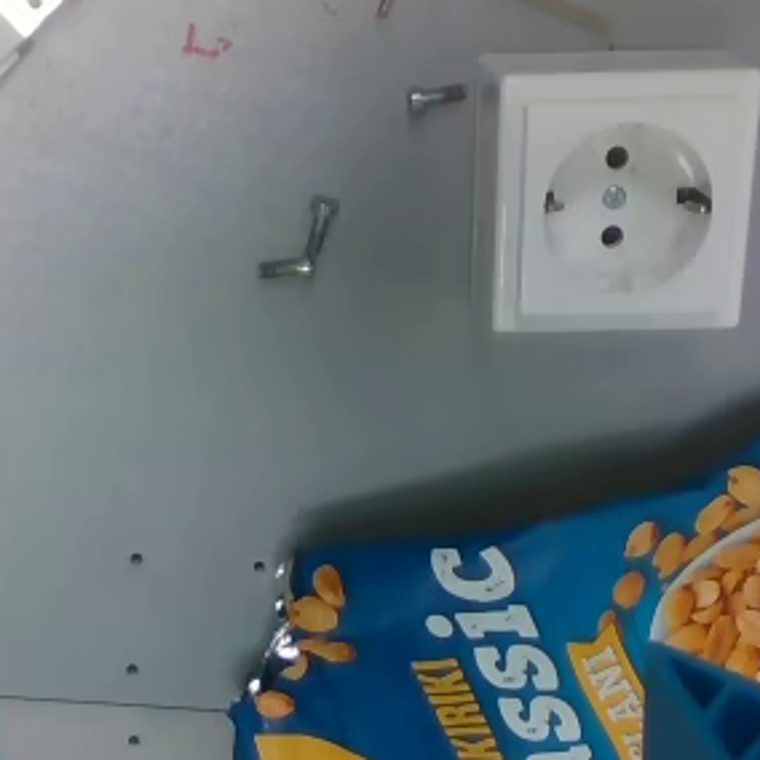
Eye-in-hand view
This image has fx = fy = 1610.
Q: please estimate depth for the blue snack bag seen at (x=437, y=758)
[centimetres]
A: 38.4 centimetres
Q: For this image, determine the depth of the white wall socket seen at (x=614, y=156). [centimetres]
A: 33.7 centimetres
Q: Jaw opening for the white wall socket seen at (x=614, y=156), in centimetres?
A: 5.5 centimetres
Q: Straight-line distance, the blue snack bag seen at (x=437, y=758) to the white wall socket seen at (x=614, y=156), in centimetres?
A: 14.3 centimetres
